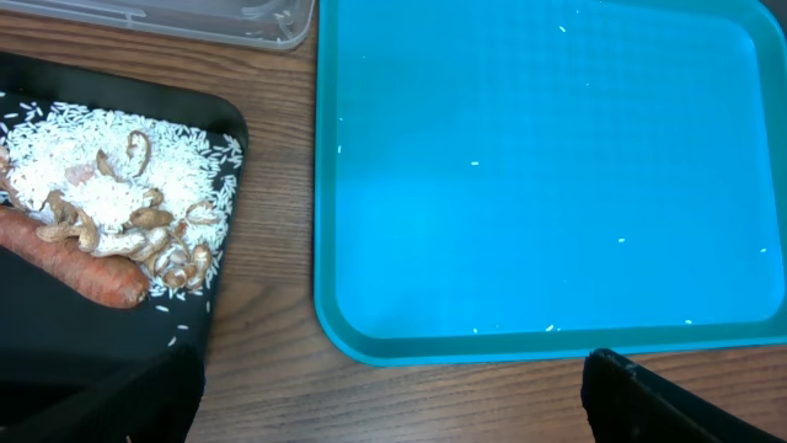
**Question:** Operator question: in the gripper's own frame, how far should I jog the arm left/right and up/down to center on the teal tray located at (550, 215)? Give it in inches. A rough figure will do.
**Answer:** Right 5 inches, down 2 inches

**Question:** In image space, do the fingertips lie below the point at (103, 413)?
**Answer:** No

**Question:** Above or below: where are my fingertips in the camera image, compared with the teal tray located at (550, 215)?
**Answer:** Below

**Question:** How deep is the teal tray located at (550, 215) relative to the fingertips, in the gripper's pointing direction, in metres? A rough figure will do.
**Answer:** Approximately 0.21 metres

